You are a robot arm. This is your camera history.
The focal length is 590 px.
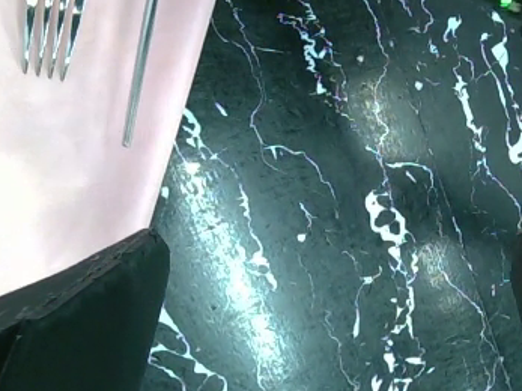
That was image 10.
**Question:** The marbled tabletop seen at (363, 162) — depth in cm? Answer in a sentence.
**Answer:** It's 39.3 cm away.

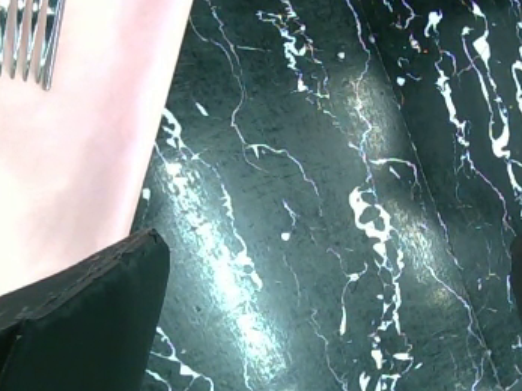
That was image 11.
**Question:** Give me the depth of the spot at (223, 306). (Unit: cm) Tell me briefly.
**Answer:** 37.0 cm, roughly.

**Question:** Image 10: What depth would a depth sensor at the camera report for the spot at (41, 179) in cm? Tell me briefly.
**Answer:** Maybe 33.2 cm.

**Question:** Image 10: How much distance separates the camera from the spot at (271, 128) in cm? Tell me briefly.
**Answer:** About 37.2 cm from the camera.

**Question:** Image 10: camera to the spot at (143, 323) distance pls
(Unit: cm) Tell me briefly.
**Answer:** Roughly 13.6 cm from the viewpoint.

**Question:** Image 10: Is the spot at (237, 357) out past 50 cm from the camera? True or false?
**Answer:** False

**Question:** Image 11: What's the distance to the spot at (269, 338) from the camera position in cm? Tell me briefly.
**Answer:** Estimated at 38.1 cm.

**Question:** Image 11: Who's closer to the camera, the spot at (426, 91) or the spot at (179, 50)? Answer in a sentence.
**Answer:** It's the spot at (179, 50).

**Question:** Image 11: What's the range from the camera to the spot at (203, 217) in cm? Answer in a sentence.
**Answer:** I'd say 36.4 cm.

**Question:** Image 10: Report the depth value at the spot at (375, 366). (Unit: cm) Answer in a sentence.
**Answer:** It's roughly 40.2 cm from the lens.

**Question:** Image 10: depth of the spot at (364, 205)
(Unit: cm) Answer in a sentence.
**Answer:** I'd estimate 39.4 cm.

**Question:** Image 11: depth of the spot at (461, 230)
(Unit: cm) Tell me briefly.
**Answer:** Estimated at 42.5 cm.

